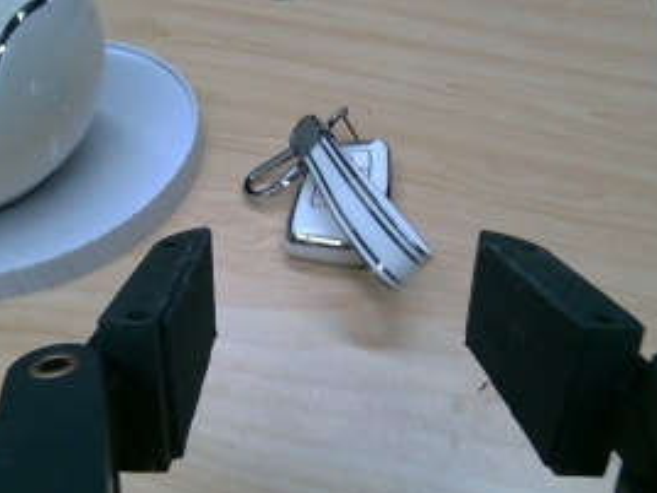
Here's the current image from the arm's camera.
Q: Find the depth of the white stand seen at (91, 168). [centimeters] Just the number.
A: 22.9
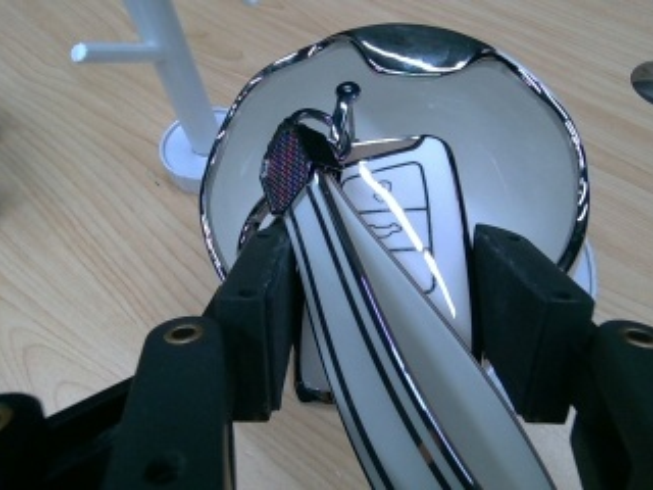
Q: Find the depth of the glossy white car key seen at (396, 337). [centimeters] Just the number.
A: 7.4
